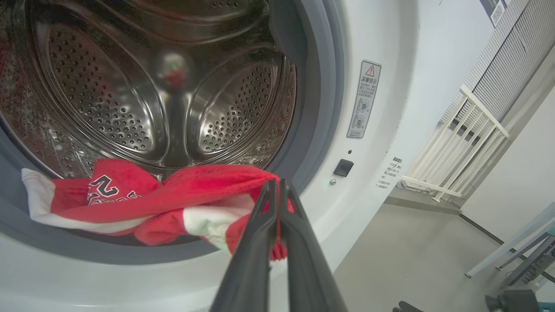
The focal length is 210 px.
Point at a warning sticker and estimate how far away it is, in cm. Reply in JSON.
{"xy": [363, 100], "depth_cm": 21.6}
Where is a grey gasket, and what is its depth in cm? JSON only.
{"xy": [321, 108], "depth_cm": 20.2}
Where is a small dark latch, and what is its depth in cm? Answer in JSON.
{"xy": [342, 167], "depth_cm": 25.1}
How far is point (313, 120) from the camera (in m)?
0.211
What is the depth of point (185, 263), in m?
0.240
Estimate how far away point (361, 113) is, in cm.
22.4
